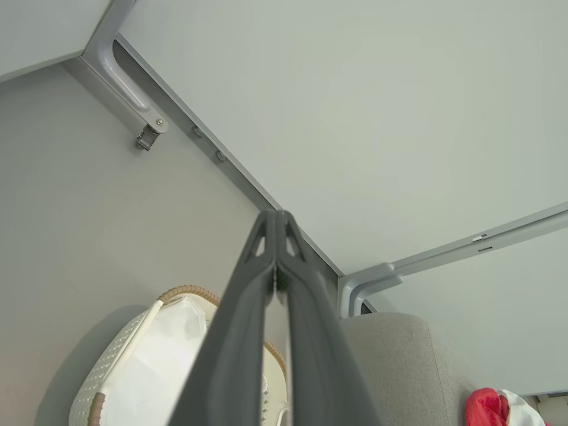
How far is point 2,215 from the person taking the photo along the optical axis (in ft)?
1.33

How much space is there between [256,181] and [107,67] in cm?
45.0

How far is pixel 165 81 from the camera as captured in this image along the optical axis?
728mm

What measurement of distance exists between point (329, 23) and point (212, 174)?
485mm

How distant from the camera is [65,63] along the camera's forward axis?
0.62 meters

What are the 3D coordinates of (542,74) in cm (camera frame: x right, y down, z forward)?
(50.2, -27.0, 56.7)

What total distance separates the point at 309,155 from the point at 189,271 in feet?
1.39

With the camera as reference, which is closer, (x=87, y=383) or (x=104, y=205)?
(x=87, y=383)

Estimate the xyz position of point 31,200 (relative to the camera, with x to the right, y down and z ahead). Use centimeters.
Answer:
(-42.6, -2.3, 45.0)

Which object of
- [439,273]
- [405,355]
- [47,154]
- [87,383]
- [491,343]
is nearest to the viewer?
[87,383]

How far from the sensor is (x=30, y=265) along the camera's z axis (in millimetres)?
407

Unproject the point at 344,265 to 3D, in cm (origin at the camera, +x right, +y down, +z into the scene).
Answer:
(20.5, 17.7, 97.5)

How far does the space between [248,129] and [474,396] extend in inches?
30.36

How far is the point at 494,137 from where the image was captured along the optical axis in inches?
26.00

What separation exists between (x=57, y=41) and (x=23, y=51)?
0.07 m

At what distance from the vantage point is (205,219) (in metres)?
0.75

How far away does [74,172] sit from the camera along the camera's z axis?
533 millimetres

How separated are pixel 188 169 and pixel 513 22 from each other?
0.76 metres

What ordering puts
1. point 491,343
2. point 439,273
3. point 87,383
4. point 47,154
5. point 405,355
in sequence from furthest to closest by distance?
point 491,343
point 439,273
point 405,355
point 47,154
point 87,383

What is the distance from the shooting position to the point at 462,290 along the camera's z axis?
94.6 cm

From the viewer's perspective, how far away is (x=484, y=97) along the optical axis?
0.62m

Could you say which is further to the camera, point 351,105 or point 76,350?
point 351,105
